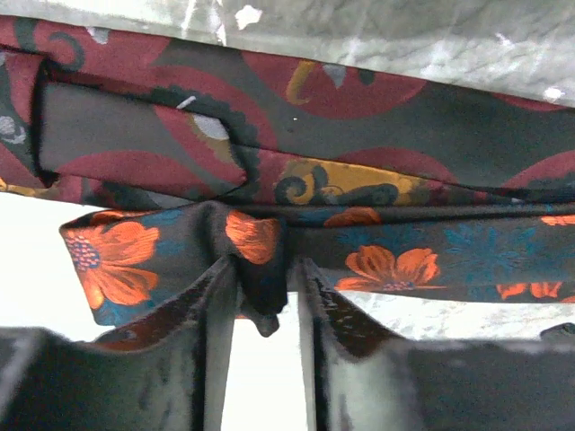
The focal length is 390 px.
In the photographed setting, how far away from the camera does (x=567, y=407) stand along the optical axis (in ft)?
0.100

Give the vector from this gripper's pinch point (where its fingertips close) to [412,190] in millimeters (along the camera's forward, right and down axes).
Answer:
(2, 56, -28)

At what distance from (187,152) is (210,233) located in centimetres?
2.9

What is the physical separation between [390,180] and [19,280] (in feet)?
0.554

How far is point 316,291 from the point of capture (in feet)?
0.340

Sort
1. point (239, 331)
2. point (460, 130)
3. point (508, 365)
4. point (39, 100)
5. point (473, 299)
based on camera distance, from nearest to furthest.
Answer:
1. point (508, 365)
2. point (39, 100)
3. point (460, 130)
4. point (473, 299)
5. point (239, 331)

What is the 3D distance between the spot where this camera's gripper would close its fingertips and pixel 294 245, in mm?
12

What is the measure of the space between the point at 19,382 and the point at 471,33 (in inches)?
5.87

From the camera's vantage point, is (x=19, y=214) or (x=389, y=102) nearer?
(x=389, y=102)

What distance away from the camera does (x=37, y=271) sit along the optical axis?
0.562ft

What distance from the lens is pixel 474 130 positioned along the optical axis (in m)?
0.141

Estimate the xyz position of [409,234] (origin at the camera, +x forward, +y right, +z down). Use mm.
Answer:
(146, 46, 7)

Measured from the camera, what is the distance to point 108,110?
0.125 metres

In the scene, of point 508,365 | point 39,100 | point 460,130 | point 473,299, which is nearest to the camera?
point 508,365

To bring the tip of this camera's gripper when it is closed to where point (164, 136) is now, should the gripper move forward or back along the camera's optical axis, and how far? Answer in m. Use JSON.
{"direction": "back", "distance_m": 0.018}

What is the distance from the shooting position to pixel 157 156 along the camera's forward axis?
0.441 feet

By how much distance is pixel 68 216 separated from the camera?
15.9cm

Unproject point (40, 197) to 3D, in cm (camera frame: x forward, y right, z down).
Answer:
(14.8, -9.5, -0.7)

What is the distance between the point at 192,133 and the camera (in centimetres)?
13.2

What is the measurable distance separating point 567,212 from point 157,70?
0.157m

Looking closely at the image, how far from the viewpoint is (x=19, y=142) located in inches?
4.80

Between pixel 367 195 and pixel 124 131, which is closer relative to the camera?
pixel 124 131

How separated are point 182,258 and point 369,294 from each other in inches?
3.59

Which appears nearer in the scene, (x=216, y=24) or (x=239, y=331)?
(x=216, y=24)

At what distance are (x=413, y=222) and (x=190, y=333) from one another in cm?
9.8

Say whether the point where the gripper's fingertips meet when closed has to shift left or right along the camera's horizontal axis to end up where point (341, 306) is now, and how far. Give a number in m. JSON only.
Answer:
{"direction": "right", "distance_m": 0.021}

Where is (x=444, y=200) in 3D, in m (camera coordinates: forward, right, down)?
(0.154, 0.062, -0.006)
